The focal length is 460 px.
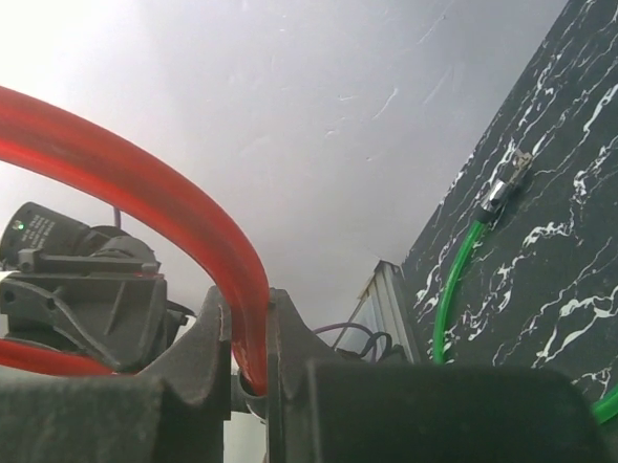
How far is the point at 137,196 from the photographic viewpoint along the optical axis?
3.42 inches

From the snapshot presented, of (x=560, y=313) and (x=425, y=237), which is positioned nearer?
(x=560, y=313)

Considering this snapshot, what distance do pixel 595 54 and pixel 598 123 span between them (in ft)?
0.334

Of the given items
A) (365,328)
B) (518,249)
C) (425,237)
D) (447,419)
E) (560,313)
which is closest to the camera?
(447,419)

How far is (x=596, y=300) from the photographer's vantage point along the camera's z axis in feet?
1.334

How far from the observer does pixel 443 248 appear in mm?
694

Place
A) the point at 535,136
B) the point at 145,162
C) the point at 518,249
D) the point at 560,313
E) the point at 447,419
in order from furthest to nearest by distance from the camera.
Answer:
the point at 535,136 > the point at 518,249 > the point at 560,313 > the point at 145,162 > the point at 447,419

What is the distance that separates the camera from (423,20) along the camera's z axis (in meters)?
0.699

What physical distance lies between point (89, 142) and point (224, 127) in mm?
721

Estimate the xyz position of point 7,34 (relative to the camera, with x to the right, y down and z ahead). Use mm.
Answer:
(-499, -329, 703)

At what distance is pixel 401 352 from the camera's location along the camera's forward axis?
2.257 feet

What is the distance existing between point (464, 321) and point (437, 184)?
30.1 centimetres

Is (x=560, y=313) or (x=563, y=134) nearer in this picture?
(x=560, y=313)

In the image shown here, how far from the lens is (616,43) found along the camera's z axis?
514mm

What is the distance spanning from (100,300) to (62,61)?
627mm

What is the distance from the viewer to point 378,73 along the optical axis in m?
0.734

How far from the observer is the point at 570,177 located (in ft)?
1.635

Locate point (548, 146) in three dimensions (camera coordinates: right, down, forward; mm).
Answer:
(274, -99, 555)

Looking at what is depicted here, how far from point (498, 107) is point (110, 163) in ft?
2.372

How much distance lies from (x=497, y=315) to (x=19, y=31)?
2.697 feet

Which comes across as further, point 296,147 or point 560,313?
point 296,147

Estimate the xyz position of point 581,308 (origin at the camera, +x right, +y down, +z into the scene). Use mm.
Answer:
(234, 67, 417)

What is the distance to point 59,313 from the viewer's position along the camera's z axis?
0.251m
